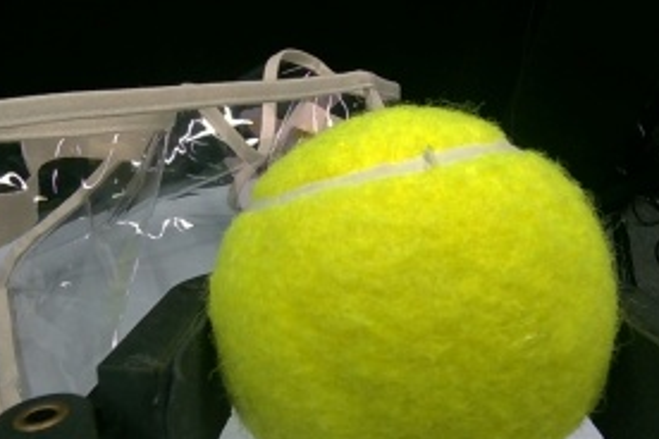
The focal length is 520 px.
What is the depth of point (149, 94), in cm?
22.8
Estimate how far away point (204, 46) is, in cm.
109.9
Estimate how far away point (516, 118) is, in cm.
147.3
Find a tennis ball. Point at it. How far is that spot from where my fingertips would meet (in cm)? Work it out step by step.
Where the fingertips would meet: pixel (398, 306), depth ≈ 11.2 cm
Tennis ball: pixel (411, 306), depth ≈ 6.3 cm
Ahead = object depth - fingertip depth = 6.3 - 11.2 = -4.9 cm
Right of the fingertips ≈ -0.2 cm
Down from the fingertips ≈ -0.3 cm
Distance = √(ahead² + right² + down²) = √((-4.9)² + (-0.2)² + (-0.3)²) = 4.9 cm
